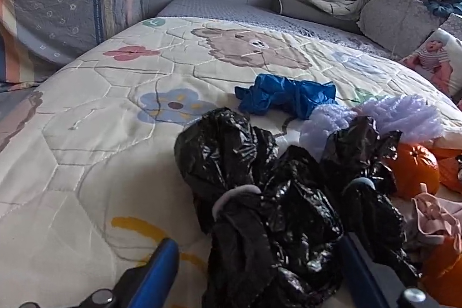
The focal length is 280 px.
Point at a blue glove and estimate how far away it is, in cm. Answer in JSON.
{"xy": [285, 93], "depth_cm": 27.3}
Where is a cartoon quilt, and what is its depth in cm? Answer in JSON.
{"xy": [31, 179], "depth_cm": 15.1}
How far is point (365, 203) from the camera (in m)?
0.131
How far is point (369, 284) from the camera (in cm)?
7.8
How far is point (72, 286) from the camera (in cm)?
10.8
